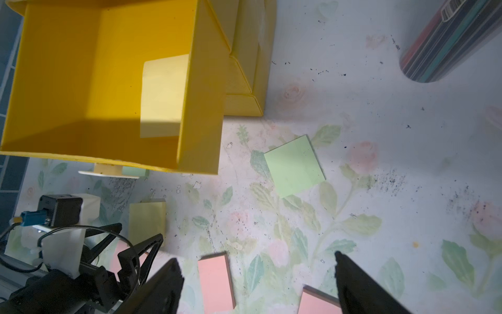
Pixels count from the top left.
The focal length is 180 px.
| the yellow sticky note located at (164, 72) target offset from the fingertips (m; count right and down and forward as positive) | (-0.091, -0.085, 0.133) |
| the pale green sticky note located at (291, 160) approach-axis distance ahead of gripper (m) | 0.202 |
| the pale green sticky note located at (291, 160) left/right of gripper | right |
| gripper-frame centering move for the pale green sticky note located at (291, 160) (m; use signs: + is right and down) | (0.061, 0.040) |
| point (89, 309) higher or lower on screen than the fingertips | lower |
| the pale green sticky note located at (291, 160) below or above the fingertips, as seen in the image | above |
